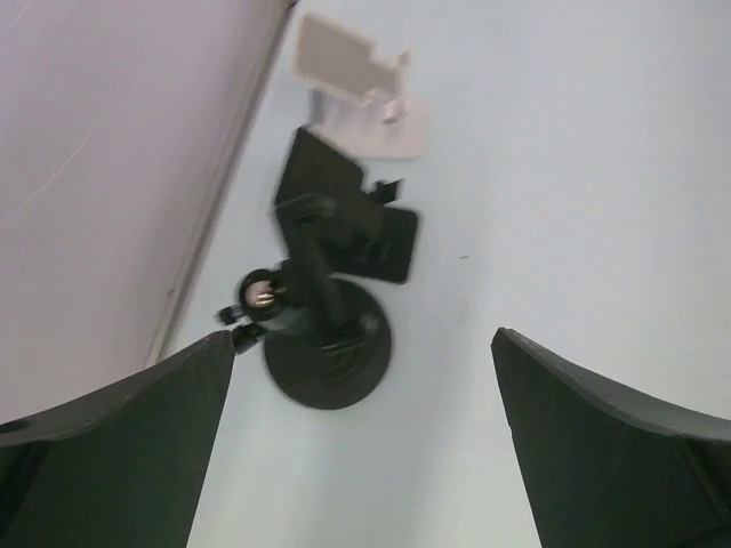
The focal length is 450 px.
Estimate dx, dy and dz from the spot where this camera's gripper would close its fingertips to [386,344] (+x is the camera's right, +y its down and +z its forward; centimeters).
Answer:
(1.7, 3.9, 23.4)

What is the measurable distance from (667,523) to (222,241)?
42.2 centimetres

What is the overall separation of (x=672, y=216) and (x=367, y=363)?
0.298 metres

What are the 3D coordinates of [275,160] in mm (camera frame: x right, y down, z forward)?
(-95, -119, 453)

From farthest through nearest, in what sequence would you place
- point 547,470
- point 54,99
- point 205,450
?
1. point 54,99
2. point 205,450
3. point 547,470

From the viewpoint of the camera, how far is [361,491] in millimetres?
356

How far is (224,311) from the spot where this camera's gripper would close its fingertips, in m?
0.114

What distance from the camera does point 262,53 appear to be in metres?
0.531

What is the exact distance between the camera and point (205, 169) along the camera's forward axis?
0.476m

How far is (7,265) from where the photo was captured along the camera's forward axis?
294 mm

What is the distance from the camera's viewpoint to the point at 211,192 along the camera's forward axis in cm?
47.3

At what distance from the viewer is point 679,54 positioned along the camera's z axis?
0.433 meters

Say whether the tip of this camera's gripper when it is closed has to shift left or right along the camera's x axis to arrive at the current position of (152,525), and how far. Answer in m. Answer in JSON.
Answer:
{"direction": "left", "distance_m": 0.045}

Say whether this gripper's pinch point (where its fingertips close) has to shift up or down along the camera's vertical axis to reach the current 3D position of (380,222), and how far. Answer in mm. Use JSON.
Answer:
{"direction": "up", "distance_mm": 63}

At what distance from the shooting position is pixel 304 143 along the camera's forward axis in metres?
0.311

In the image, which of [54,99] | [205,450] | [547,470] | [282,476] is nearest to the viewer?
[547,470]

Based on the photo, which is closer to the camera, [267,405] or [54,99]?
[54,99]

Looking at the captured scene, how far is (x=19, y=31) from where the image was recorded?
0.273 metres

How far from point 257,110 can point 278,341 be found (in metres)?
0.255

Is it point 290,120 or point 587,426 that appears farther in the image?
point 290,120

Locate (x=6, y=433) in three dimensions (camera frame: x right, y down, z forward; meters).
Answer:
(-0.059, 0.025, 0.072)

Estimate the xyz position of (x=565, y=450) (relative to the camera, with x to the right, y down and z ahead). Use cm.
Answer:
(4.2, 3.7, 9.4)

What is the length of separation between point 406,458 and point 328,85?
30.4cm

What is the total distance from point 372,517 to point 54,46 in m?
0.408

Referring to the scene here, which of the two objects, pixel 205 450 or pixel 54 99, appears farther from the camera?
pixel 54 99

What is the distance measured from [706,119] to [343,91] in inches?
13.37

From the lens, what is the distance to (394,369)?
1.251 feet
